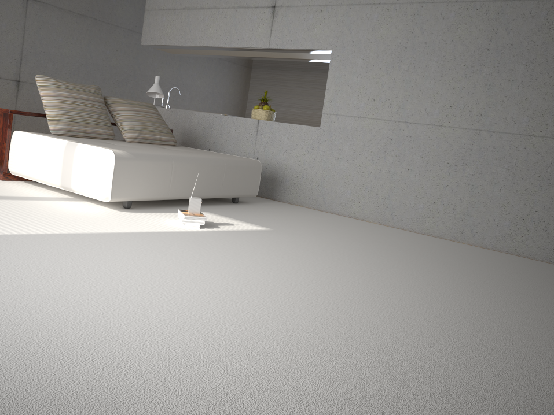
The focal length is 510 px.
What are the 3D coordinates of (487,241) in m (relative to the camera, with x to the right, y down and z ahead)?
(2.13, 0.34, 5.24)

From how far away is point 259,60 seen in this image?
11667mm

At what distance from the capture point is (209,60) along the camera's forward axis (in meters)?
10.6

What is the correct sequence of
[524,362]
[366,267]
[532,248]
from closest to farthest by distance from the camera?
[524,362] < [366,267] < [532,248]

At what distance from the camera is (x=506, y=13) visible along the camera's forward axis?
5024mm

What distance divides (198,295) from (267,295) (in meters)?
0.37

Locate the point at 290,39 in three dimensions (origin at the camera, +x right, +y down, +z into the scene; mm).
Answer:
(179, -2155, 6427)

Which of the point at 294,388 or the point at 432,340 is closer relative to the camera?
the point at 294,388

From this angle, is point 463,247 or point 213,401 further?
point 463,247

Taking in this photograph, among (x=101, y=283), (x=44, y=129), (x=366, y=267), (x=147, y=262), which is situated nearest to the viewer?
(x=101, y=283)

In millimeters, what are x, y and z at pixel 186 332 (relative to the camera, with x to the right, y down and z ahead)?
(-366, 500, 2099)

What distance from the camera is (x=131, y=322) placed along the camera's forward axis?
211cm

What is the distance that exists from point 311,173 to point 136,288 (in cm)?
405

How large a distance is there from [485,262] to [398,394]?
300 centimetres

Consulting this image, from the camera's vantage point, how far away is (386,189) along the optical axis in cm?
581

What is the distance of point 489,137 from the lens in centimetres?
518

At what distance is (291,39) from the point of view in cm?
642

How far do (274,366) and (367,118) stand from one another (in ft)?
14.5

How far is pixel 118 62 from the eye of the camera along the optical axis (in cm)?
873

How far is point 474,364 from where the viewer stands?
2208 mm

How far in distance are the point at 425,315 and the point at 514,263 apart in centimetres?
231

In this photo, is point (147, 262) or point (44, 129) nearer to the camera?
point (147, 262)

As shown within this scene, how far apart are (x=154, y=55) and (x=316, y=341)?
8303mm
